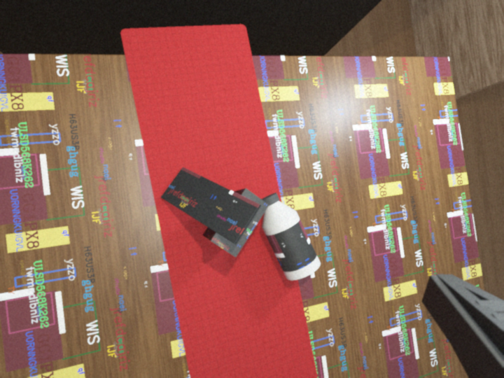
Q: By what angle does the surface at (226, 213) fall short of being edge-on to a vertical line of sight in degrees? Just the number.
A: 42
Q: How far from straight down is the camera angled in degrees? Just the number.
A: 16
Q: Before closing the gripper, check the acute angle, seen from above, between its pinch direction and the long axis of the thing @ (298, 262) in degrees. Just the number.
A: 63
